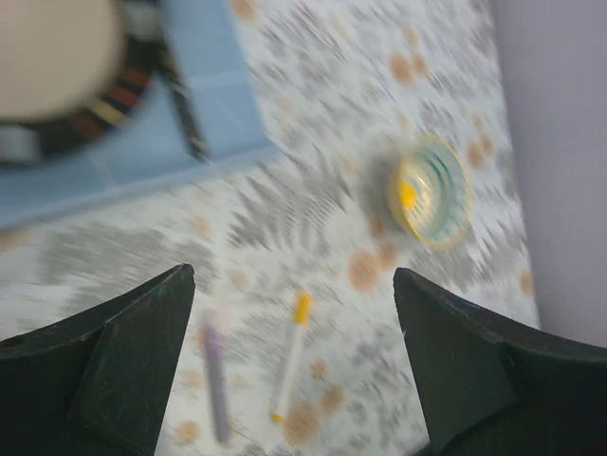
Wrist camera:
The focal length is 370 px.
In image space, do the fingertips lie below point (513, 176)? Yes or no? yes
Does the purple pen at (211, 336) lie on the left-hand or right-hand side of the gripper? left
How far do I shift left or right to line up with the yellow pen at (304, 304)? 0.9 cm to the right
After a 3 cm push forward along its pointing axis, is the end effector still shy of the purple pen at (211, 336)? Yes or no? yes
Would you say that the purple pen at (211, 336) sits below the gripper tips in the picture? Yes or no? yes
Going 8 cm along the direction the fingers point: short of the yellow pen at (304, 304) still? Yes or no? yes
